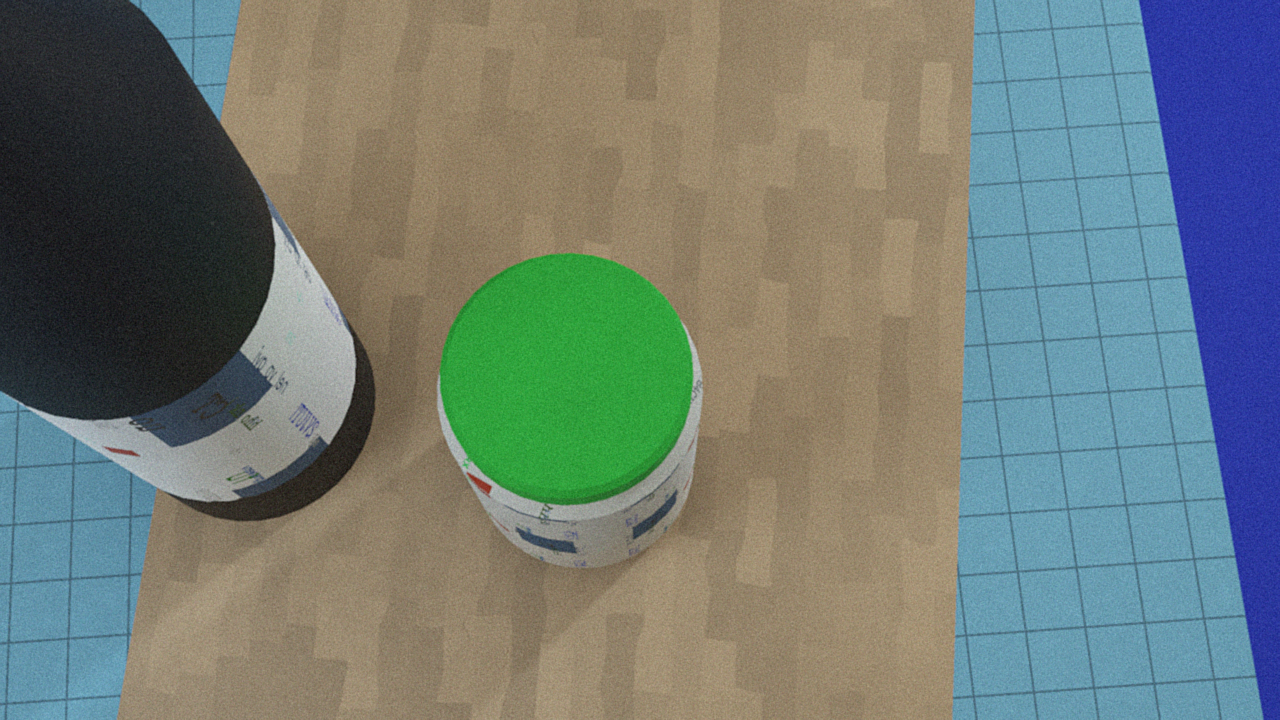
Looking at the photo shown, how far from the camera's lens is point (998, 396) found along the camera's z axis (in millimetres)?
560

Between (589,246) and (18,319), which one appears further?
(589,246)

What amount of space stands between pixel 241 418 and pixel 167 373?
0.058m

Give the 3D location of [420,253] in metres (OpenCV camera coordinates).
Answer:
(-0.082, -0.040, 0.576)

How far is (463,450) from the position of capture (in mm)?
447

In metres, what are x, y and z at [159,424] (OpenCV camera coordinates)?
(-0.128, 0.017, 0.412)

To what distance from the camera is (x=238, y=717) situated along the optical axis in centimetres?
53.1

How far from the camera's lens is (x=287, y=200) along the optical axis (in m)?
0.582

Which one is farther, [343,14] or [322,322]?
[343,14]

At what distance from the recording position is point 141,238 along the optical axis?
329mm

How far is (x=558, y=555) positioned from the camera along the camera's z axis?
0.514m

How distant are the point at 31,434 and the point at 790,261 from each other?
28.4 centimetres

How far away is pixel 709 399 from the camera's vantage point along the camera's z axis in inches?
22.06

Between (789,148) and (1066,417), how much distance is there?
0.469 feet

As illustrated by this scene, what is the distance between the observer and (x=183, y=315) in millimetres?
365

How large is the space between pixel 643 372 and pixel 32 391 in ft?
0.525

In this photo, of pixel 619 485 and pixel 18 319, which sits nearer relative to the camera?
pixel 18 319
